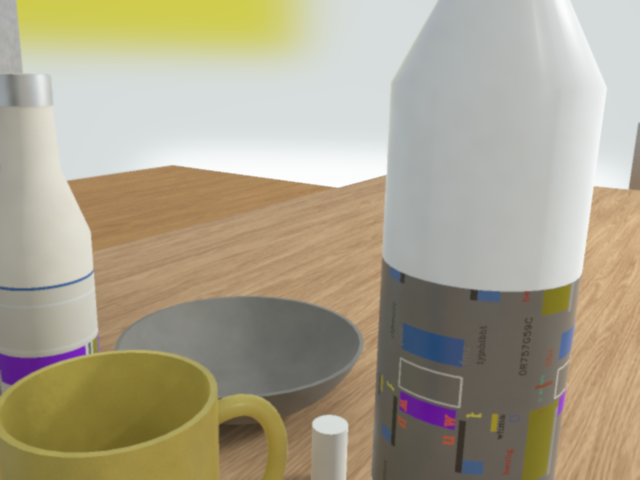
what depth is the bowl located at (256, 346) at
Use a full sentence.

The camera sees the bowl located at (256, 346) at a depth of 53.5 centimeters.

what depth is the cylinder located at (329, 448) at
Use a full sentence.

The camera sees the cylinder located at (329, 448) at a depth of 36.3 centimeters.

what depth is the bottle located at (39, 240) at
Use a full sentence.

The camera sees the bottle located at (39, 240) at a depth of 35.6 centimeters.

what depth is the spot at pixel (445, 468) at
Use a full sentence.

The camera sees the spot at pixel (445, 468) at a depth of 27.4 centimeters.

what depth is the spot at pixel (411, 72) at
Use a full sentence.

The camera sees the spot at pixel (411, 72) at a depth of 25.5 centimeters.

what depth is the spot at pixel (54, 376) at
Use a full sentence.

The camera sees the spot at pixel (54, 376) at a depth of 29.5 centimeters.

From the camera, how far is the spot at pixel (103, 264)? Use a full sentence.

From where the picture was taken, the spot at pixel (103, 264) is about 78.4 centimeters away.

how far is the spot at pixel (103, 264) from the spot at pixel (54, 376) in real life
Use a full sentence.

The spot at pixel (54, 376) and the spot at pixel (103, 264) are 51.1 centimeters apart.

